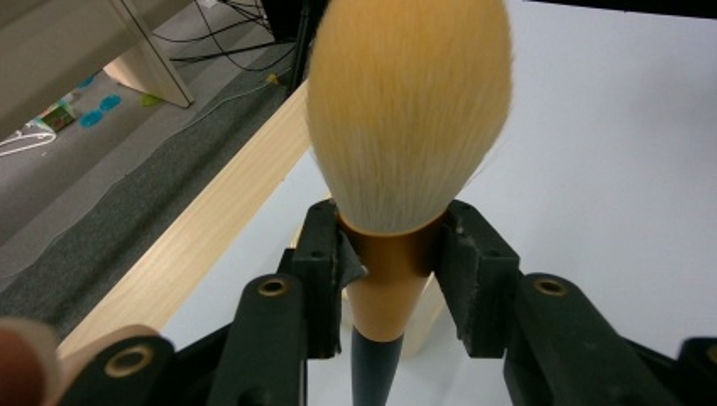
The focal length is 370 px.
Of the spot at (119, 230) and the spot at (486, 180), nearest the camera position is the spot at (486, 180).
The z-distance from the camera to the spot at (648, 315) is 25.7 cm.
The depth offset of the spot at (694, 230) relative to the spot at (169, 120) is -123.1 cm.
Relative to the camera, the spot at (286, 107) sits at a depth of 48.3 cm.
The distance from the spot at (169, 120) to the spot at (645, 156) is 160.6 cm.
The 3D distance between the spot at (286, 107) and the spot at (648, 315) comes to 42.8 cm.
